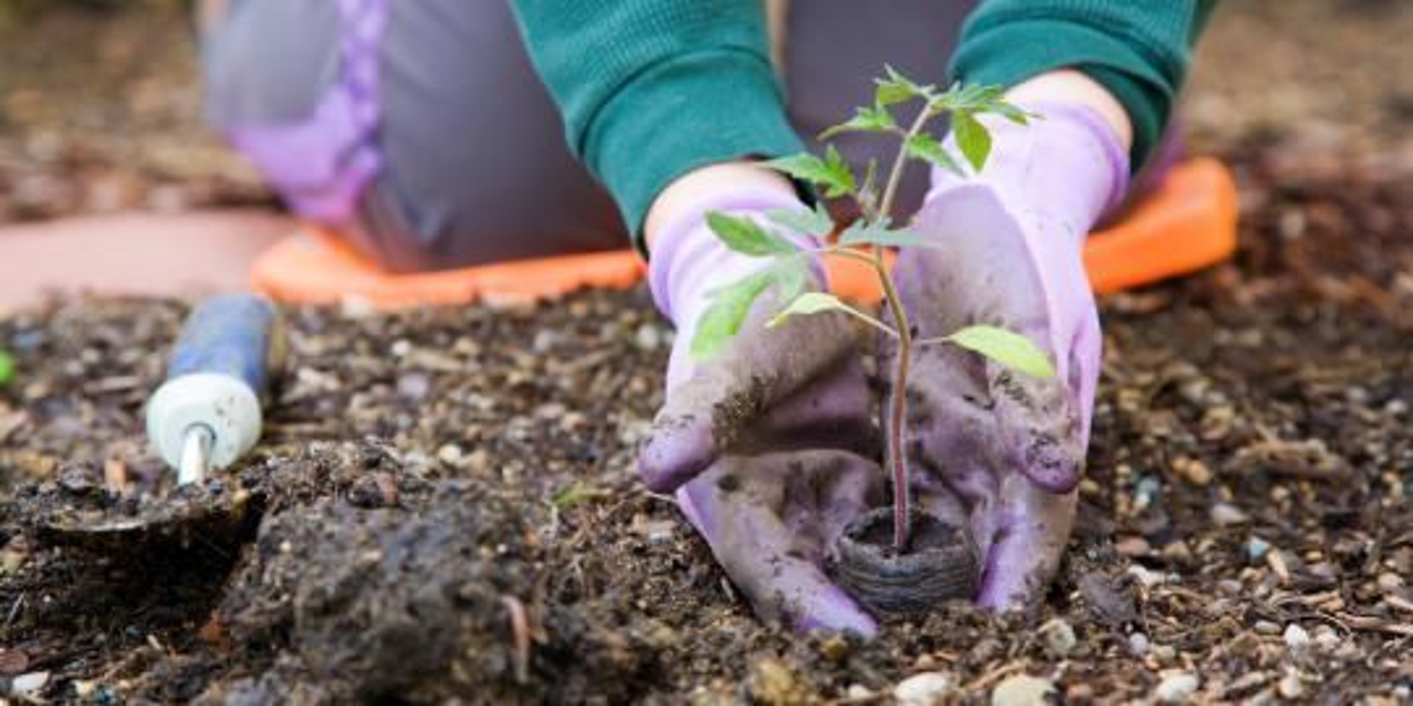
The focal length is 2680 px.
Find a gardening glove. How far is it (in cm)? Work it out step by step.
Pixel: (1032, 296)
Edge pixels: (990, 605), (1037, 103)
Size in pixels = √((1037 − 990)² + (605 − 103)²) = 504 px
Physical size ≈ 17.0 cm
Distance = focal length × physical size ÷ size in pixels = 2680 × 17.0 ÷ 504 = 90.4 cm
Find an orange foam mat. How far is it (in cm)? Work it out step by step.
Pixel: (1108, 254)
Edge pixels: (260, 286), (1233, 231)
Size in pixels = √((1233 − 260)² + (286 − 231)²) = 975 px
Physical size ≈ 47.1 cm
Distance = focal length × physical size ÷ size in pixels = 2680 × 47.1 ÷ 975 = 129.5 cm
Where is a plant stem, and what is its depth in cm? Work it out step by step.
Pixel: (901, 354)
Edge pixels: (901, 553), (922, 108)
Size in pixels = √((922 − 901)² + (553 − 108)²) = 445 px
Physical size ≈ 14.0 cm
Distance = focal length × physical size ÷ size in pixels = 2680 × 14.0 ÷ 445 = 84.3 cm
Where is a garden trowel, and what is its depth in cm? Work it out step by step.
Pixel: (194, 430)
Edge pixels: (129, 539), (268, 302)
Size in pixels = √((268 − 129)² + (539 − 302)²) = 275 px
Physical size ≈ 10.3 cm
Distance = focal length × physical size ÷ size in pixels = 2680 × 10.3 ÷ 275 = 100.4 cm
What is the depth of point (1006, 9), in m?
1.024
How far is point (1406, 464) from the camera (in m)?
1.033
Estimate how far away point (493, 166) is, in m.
1.305
